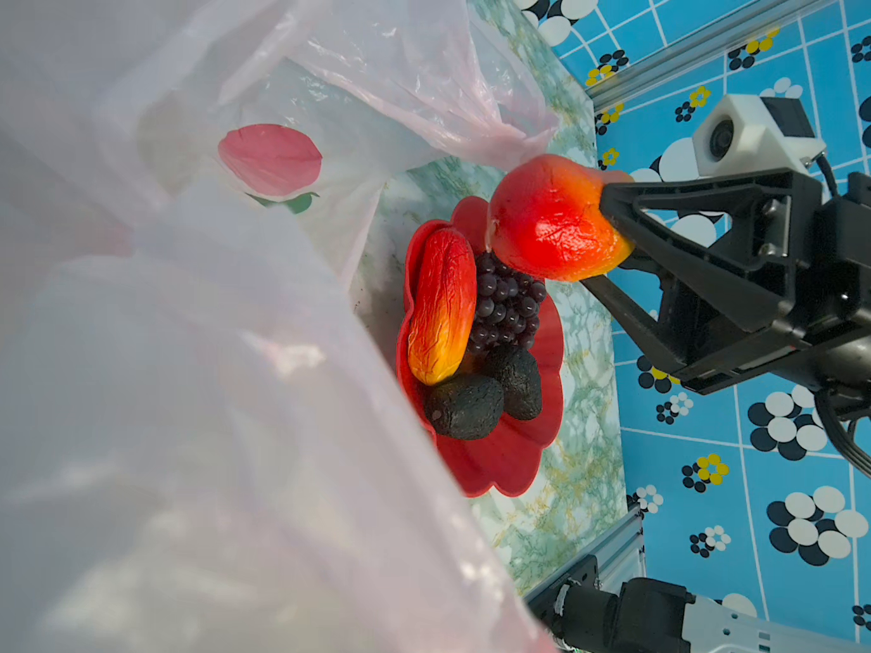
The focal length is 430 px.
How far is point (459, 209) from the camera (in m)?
0.373
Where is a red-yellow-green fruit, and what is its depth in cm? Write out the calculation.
Location: (550, 223)
Edge pixels: (486, 214), (607, 220)
Size in the image = √((607 − 486)² + (220 − 214)²) = 121 px
Real size ≈ 5.3 cm
Distance = focal length × real size / size in the image = 430 × 5.3 / 121 = 18.8 cm
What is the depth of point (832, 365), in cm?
17.7
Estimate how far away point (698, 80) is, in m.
0.749
